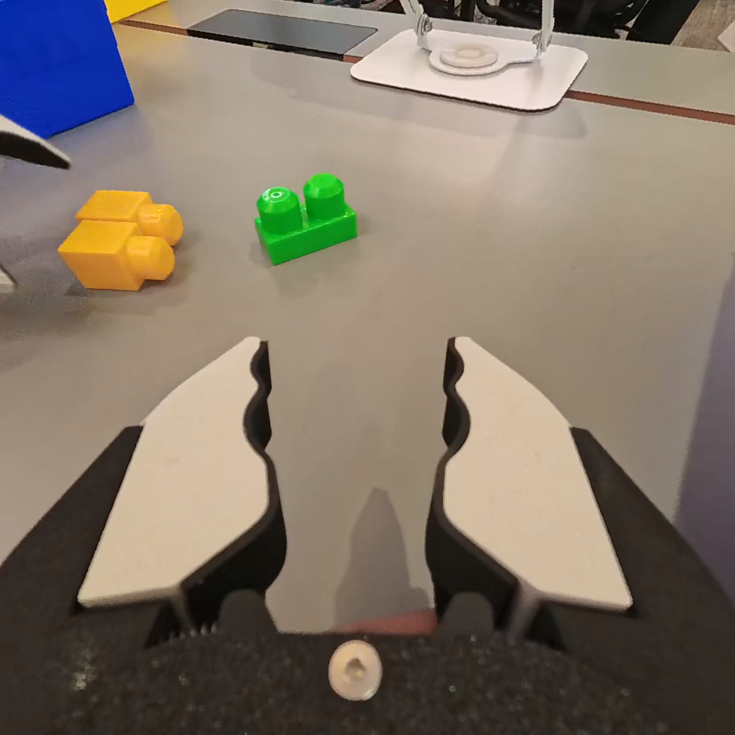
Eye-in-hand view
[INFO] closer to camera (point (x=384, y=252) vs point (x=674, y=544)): point (x=674, y=544)
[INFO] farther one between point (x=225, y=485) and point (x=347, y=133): point (x=347, y=133)
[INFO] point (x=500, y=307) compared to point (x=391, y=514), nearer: point (x=391, y=514)
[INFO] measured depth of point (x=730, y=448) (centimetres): 20.2
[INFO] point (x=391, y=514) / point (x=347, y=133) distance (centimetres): 35.5
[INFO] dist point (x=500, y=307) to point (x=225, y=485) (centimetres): 22.1
